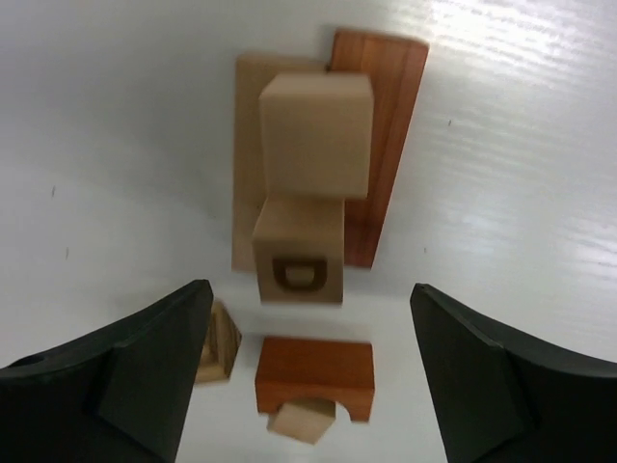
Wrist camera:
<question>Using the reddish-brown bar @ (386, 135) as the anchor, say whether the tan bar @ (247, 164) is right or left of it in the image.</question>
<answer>left</answer>
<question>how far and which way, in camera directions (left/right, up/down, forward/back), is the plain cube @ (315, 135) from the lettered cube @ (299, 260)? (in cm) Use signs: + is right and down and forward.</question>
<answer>[0.5, -3.5, -2.4]</answer>
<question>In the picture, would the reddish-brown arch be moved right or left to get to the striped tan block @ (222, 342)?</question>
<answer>left</answer>
